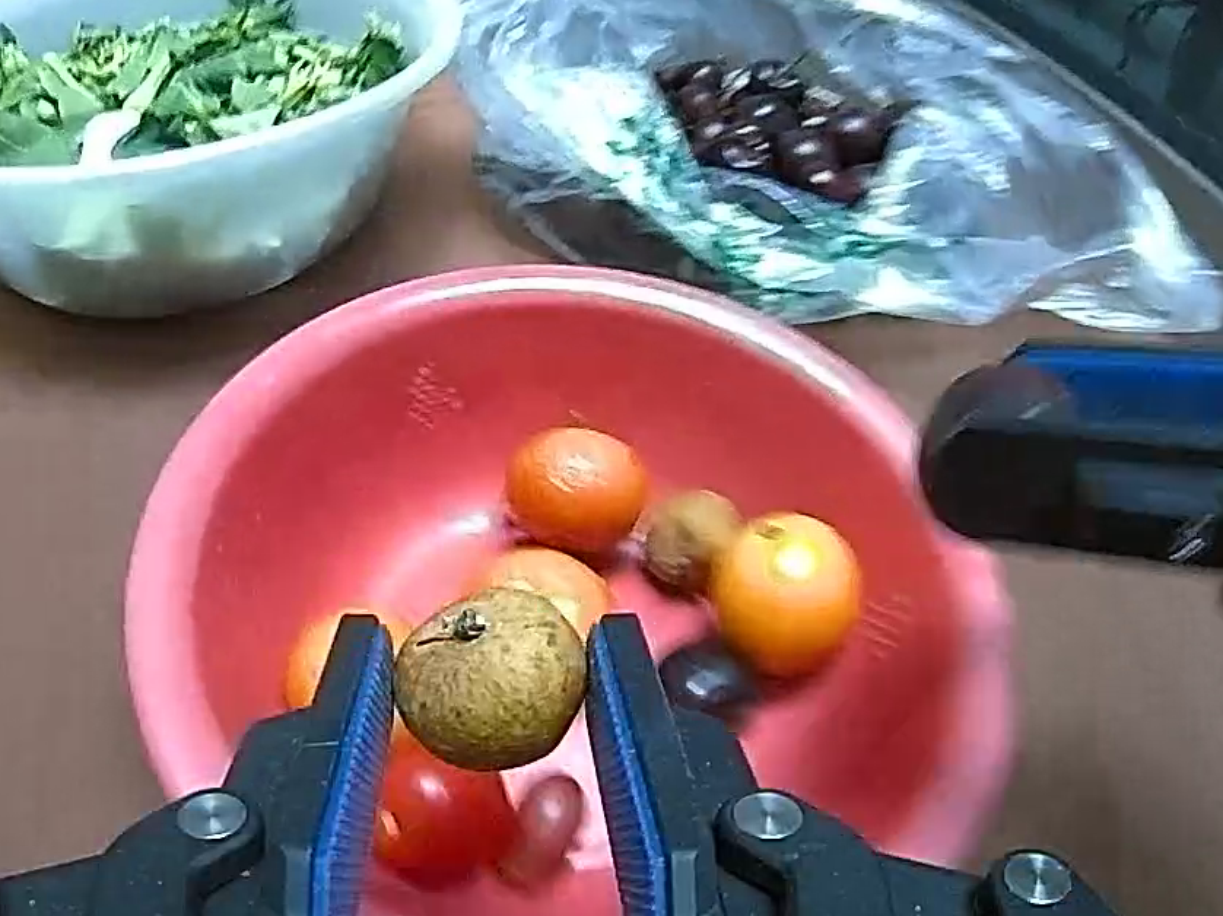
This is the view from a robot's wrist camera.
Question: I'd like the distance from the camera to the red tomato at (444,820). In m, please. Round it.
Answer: I'd estimate 0.17 m.

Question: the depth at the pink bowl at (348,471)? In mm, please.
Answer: About 234 mm.

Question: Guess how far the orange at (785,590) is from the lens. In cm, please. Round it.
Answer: Somewhere near 20 cm.

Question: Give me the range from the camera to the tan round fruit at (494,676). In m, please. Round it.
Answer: Its depth is about 0.11 m.

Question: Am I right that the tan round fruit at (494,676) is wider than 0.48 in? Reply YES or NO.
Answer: YES

